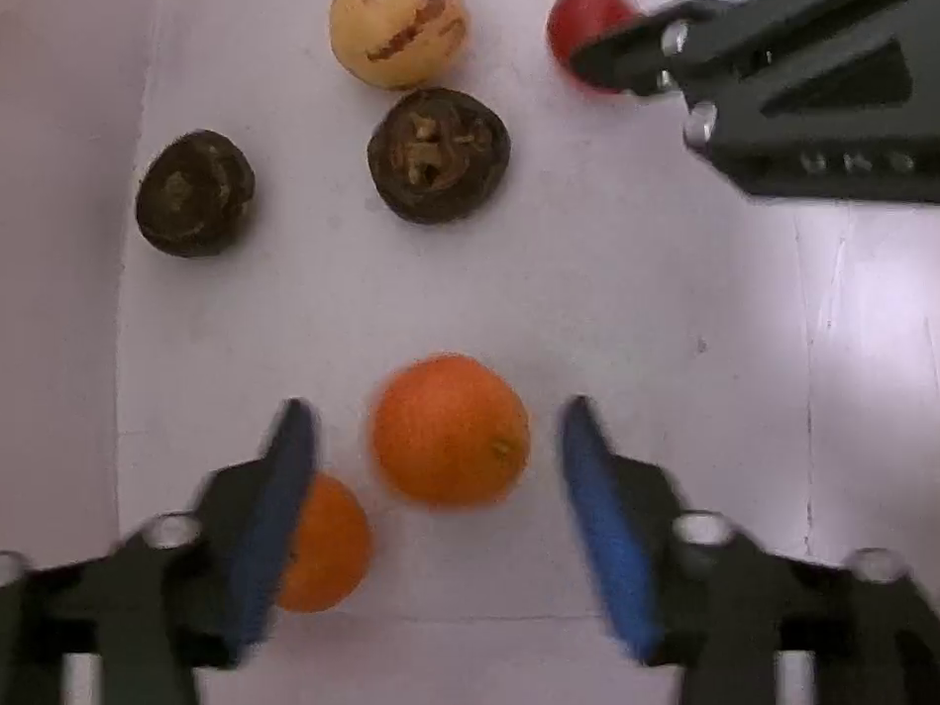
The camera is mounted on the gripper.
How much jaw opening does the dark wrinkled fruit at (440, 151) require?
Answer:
Somewhere near 3.6 cm.
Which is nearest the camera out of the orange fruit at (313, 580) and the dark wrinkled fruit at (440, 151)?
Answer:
The orange fruit is nearer.
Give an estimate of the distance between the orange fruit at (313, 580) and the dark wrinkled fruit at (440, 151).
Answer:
About 11.3 cm, straight-line.
